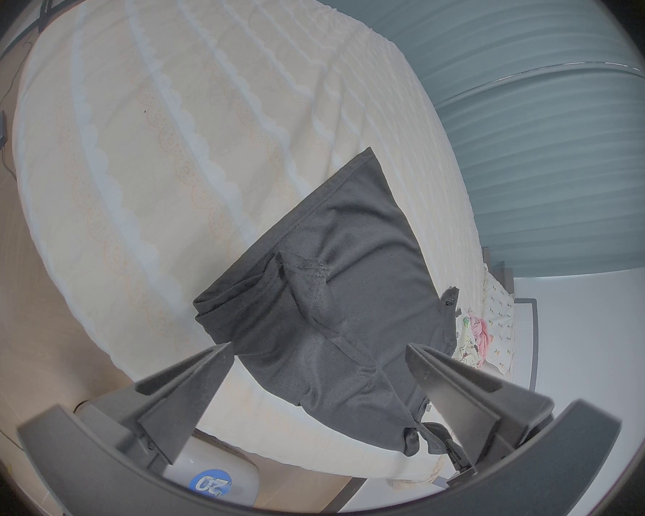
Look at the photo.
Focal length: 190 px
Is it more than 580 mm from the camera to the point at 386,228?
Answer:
No
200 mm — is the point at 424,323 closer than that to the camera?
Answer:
No
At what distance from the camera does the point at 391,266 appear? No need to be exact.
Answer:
Approx. 278 mm
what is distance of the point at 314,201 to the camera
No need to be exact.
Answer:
Approx. 190 mm
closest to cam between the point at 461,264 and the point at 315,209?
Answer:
The point at 315,209
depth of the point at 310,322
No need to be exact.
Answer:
Approx. 177 mm
